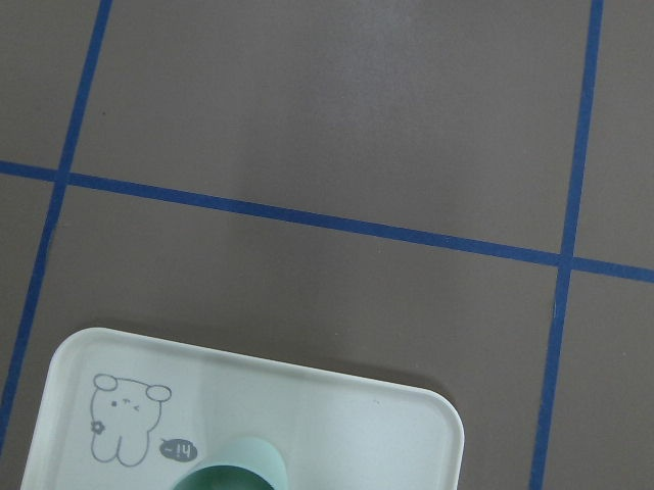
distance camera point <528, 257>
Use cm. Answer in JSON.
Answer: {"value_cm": 36.8}
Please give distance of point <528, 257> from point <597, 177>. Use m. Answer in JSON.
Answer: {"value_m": 0.086}
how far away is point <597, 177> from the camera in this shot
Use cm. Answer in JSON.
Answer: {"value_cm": 37.3}
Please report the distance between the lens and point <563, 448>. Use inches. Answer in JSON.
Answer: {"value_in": 13.9}
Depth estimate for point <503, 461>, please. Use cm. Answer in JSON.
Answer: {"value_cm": 35.3}
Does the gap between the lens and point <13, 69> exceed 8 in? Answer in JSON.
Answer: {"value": true}
